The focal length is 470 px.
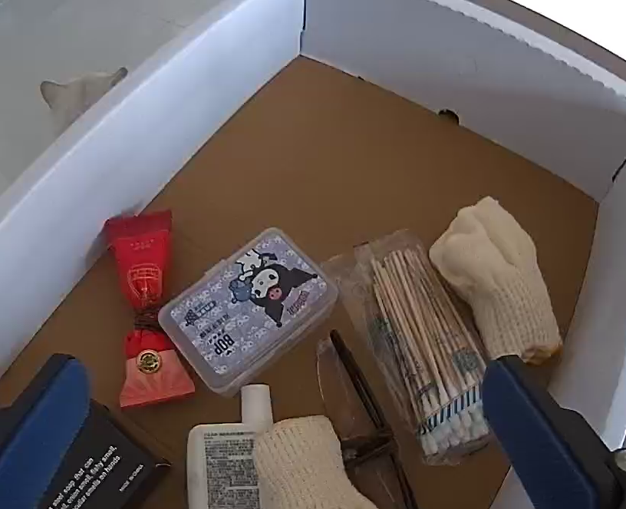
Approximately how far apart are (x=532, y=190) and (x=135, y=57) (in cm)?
134.1

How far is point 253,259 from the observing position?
273 mm

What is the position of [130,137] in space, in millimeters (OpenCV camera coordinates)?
(-107, -68, 259)

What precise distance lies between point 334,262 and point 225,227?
0.246 ft

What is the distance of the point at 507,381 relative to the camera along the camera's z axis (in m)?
0.097

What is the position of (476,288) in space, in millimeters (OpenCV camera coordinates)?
(96, 21, 267)

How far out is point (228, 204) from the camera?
1.033ft

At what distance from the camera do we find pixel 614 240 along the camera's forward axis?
0.873ft

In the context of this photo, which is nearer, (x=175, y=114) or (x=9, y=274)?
(x=9, y=274)

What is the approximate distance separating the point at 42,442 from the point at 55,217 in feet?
0.626

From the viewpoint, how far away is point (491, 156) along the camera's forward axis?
344mm

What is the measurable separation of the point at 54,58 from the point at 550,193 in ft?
5.153

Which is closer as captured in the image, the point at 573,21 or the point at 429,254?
the point at 429,254

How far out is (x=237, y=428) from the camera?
244 millimetres

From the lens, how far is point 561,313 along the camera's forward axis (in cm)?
28.5

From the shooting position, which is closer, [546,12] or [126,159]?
[126,159]

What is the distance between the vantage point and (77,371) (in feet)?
0.310

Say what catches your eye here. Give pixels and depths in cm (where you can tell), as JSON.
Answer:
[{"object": "black box", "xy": [86, 490], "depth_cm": 20.5}, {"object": "cream glove", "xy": [496, 282], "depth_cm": 26.2}, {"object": "red sachet", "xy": [146, 305], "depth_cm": 26.7}, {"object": "clear cartoon-print case", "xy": [248, 309]}, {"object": "white tube", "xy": [225, 490], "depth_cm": 22.8}, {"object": "white-walled cardboard box", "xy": [469, 52], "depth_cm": 30.5}]
